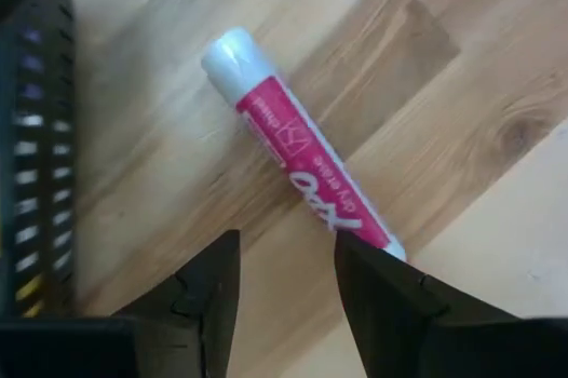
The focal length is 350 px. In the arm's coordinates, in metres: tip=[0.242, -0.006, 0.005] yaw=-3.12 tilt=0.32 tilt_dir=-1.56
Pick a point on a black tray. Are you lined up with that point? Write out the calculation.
Black tray: pixel (39, 151)
Spot straight below the gripper: (285, 236)
Error right in the picture: about -0.071 m
Error up in the picture: about 0.030 m
Picture right, in the arm's axes = (cos(yaw), sin(yaw)) = (cos(-3.12), sin(-3.12)) = (-1.000, -0.022)
Picture up, in the arm's axes = (-sin(yaw), cos(yaw)) = (0.022, -1.000)
Move = error right * picture right + error up * picture up = -0.071 * (-1.000, -0.022) + 0.030 * (0.022, -1.000) = (0.072, -0.028) m
Goal = tip + move = (0.242, -0.006) + (0.072, -0.028) = (0.314, -0.034) m
Distance to move = sqrt(0.072^2 + (-0.028)^2) = 0.077 m
Lined up (within 0.02 m)? 0.077 >= 0.02, so no
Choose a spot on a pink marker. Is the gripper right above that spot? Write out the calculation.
Pink marker: pixel (300, 151)
Spot straight below the gripper: (285, 236)
Error right in the picture: about 0.004 m
Error up in the picture: about 0.030 m
Picture right, in the arm's axes = (cos(yaw), sin(yaw)) = (cos(-3.12), sin(-3.12)) = (-1.000, -0.022)
Picture up, in the arm's axes = (-sin(yaw), cos(yaw)) = (0.022, -1.000)
Move = error right * picture right + error up * picture up = 0.004 * (-1.000, -0.022) + 0.030 * (0.022, -1.000) = (-0.003, -0.030) m
Goal = tip + move = (0.242, -0.006) + (-0.003, -0.030) = (0.239, -0.036) m
Distance to move = sqrt((-0.003)^2 + (-0.030)^2) = 0.030 m
Lined up (within 0.02 m)? 0.030 >= 0.02, so no
